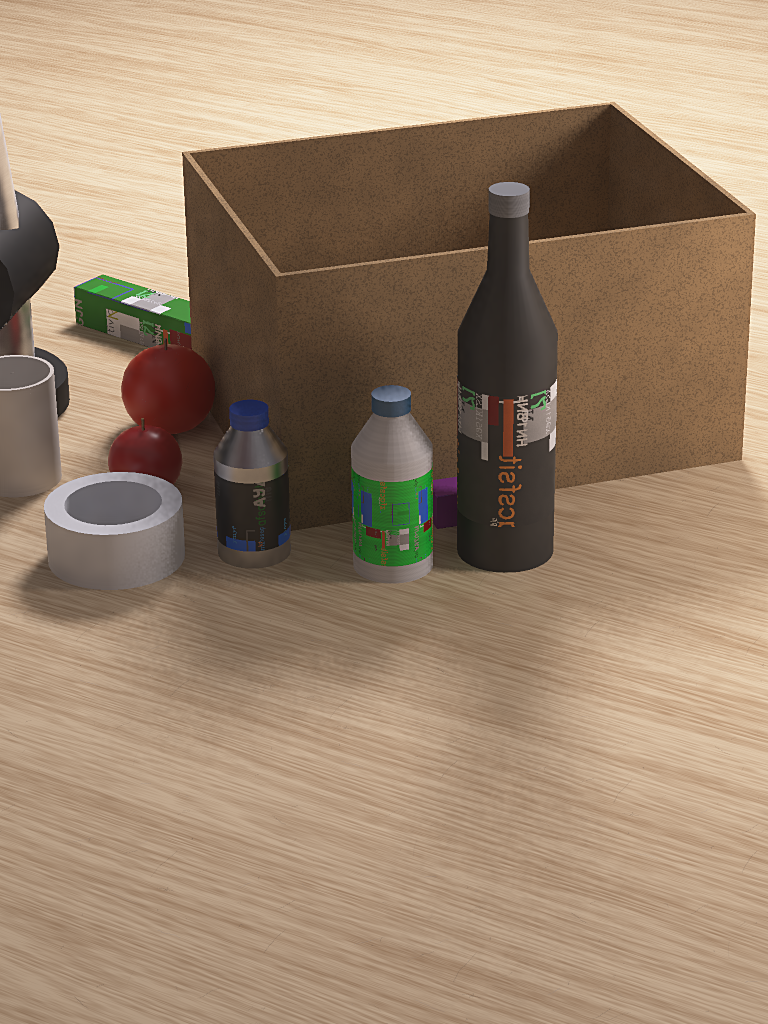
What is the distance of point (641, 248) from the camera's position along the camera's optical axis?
207.6cm

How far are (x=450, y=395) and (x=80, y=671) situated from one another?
1.279ft

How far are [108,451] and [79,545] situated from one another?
9.54 inches

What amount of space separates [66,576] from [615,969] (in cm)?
62.6

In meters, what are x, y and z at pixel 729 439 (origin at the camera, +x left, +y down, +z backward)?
(-0.289, -0.061, -2.183)

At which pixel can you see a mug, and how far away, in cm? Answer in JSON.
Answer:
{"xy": [28, 427], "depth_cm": 212.4}

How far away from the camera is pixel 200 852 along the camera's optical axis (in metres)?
1.69

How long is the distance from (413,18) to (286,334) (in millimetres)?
1423

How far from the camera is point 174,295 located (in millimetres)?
2530

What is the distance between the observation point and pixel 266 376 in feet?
6.79

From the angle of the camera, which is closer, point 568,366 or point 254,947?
point 254,947

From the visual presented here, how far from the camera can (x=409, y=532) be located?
199.4 cm

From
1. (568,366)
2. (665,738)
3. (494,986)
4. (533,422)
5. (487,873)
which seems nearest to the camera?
(494,986)

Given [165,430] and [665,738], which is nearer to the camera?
[665,738]

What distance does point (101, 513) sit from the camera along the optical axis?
6.814 ft

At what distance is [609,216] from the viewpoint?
94.03 inches

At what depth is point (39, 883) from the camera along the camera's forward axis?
166.5cm

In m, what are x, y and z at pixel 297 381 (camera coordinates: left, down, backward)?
(0.067, -0.102, -2.034)
